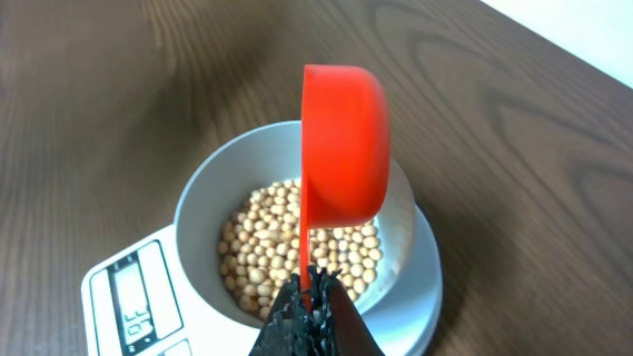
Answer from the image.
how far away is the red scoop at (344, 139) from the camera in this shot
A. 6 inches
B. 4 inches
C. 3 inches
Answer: B.
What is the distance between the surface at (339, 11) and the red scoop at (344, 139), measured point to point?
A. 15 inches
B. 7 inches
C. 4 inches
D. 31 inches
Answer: A.
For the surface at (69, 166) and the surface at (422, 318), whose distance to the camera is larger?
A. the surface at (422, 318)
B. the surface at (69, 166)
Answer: B.
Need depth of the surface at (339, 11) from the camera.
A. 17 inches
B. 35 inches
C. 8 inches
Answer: A.
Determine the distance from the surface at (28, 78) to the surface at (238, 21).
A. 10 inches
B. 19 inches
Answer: A.
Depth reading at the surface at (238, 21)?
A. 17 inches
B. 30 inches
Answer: A.
